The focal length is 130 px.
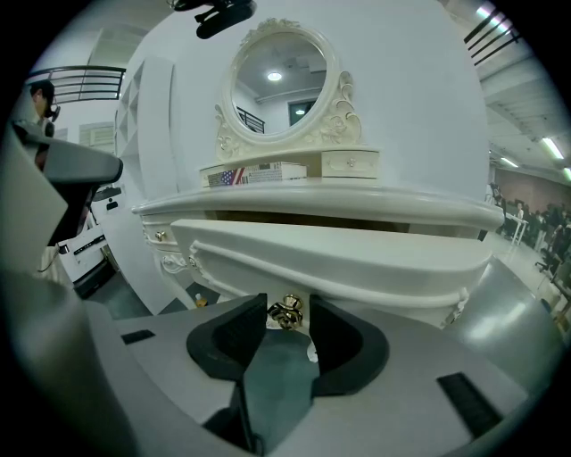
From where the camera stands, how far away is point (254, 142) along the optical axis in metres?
0.512

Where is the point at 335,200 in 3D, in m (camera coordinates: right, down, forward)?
(0.041, -0.024, 0.112)

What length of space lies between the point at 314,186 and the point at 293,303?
10.5 centimetres

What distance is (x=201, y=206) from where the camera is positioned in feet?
0.657

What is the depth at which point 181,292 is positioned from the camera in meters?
0.553

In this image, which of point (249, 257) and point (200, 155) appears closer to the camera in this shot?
point (249, 257)

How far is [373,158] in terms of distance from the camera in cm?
31.9

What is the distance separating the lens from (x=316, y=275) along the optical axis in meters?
0.092

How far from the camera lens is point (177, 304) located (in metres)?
0.547

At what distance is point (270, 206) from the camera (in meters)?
0.144

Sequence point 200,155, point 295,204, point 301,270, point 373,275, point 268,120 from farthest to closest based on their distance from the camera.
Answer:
1. point 200,155
2. point 268,120
3. point 295,204
4. point 301,270
5. point 373,275

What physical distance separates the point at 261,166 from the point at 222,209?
0.132m

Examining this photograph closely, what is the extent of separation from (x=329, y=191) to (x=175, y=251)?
43.2 centimetres

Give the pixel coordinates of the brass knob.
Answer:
[286,311]

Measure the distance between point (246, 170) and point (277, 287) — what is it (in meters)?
0.264

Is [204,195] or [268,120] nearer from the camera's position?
[204,195]

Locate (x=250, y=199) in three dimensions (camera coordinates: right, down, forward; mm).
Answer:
(-44, -34, 152)

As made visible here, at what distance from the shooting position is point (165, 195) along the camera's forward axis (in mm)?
744
